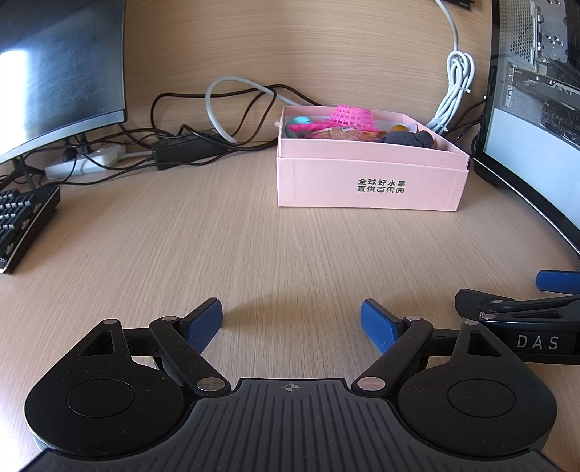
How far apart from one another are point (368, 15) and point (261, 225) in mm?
381

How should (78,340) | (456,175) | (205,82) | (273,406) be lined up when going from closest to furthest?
(273,406) → (78,340) → (456,175) → (205,82)

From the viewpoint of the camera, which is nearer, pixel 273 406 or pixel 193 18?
pixel 273 406

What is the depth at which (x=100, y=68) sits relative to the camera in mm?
229

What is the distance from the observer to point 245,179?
1.055 feet

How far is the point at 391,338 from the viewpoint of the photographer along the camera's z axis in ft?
0.329

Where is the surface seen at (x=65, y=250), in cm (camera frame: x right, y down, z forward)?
(-23.3, 1.3, 21.0)

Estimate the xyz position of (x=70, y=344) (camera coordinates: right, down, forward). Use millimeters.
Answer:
(-153, 74, 130)

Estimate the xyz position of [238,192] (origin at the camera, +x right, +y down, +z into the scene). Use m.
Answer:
(-0.057, -0.049, 0.296)

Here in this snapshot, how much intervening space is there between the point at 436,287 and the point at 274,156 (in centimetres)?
28.8

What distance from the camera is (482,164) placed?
1.175 ft

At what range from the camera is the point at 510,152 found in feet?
0.972

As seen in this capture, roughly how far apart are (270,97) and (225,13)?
6.66 inches

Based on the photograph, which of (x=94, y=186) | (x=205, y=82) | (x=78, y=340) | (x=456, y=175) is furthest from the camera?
(x=205, y=82)

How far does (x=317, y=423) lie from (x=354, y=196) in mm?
233

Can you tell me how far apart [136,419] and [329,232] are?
0.209m

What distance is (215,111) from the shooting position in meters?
0.408

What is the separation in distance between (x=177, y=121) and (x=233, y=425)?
47.5 centimetres

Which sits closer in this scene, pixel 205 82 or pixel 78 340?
pixel 78 340

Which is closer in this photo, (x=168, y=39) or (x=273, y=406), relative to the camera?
(x=273, y=406)

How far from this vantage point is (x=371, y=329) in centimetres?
12.6

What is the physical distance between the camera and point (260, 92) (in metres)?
0.393

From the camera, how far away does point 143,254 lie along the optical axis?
0.209 metres
